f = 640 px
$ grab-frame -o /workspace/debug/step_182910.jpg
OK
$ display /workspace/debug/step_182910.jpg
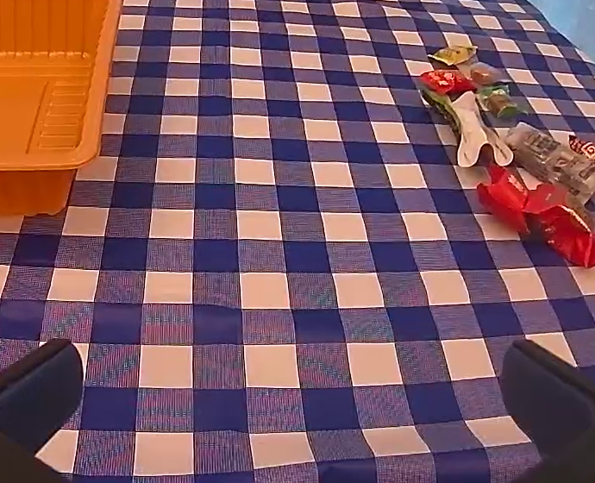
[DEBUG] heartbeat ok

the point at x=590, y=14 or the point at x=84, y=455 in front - the point at x=84, y=455
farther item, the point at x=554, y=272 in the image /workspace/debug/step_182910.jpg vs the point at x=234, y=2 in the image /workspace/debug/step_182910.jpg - the point at x=234, y=2 in the image /workspace/debug/step_182910.jpg
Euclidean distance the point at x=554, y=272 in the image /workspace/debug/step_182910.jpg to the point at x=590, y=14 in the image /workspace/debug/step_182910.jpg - 32 in
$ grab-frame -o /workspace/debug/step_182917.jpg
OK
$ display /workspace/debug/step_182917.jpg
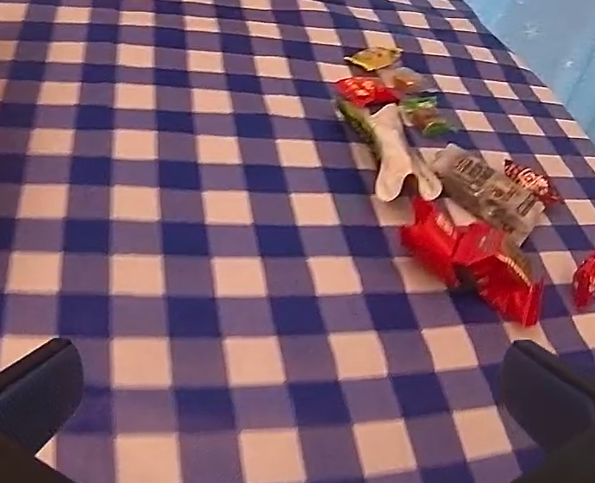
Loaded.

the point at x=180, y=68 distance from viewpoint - 19 in
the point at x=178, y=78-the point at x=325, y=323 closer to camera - the point at x=325, y=323
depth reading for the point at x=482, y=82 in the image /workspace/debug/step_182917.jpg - 23 in
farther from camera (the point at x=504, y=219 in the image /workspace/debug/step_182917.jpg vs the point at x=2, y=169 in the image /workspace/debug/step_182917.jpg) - the point at x=504, y=219 in the image /workspace/debug/step_182917.jpg
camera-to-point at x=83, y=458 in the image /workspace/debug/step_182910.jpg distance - 11 in
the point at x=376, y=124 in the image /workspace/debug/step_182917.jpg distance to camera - 18 in
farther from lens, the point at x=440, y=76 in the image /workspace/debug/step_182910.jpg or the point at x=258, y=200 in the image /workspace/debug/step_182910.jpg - the point at x=440, y=76 in the image /workspace/debug/step_182910.jpg
